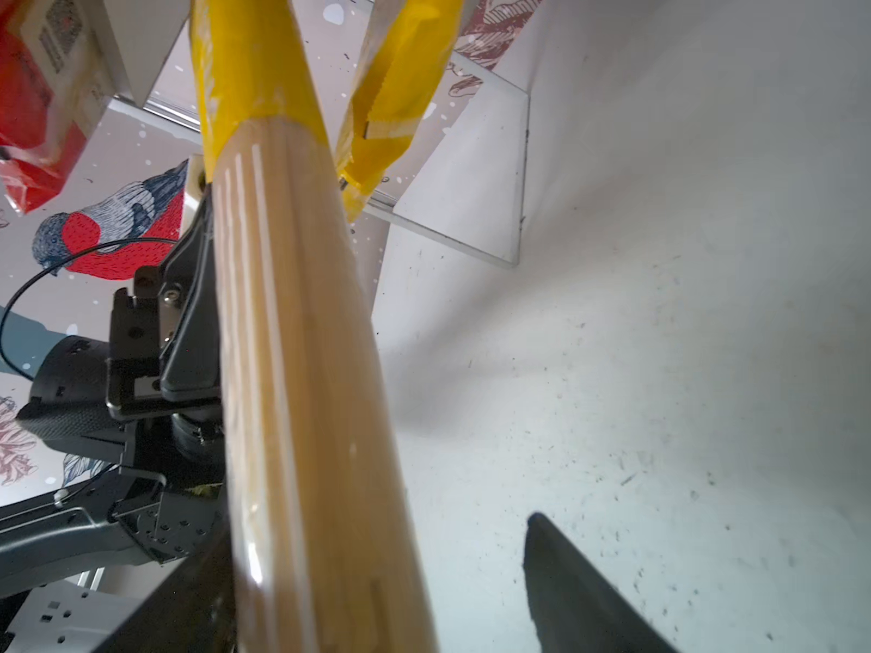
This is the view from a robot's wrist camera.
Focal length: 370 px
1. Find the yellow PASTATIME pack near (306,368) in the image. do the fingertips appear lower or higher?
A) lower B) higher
A) lower
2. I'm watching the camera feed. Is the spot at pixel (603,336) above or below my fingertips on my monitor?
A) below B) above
B) above
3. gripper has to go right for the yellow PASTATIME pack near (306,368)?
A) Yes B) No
B) No
